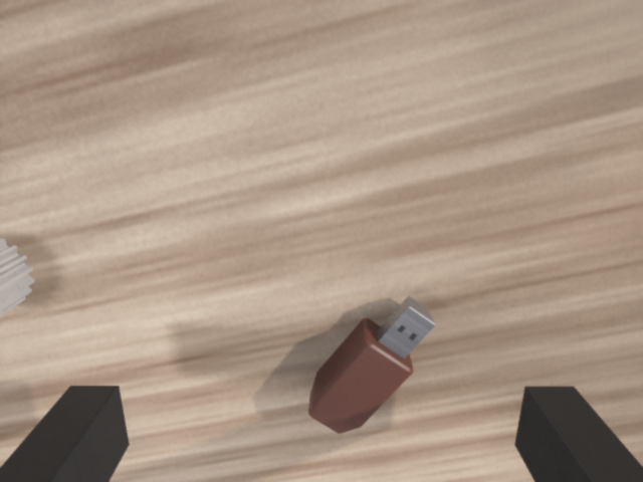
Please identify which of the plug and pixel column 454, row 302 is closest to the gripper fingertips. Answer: plug
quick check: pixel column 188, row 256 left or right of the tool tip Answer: left
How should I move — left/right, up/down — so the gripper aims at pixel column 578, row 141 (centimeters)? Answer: right 5.7 / up 5.6
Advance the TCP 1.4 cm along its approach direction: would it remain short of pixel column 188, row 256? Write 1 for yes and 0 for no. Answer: 1
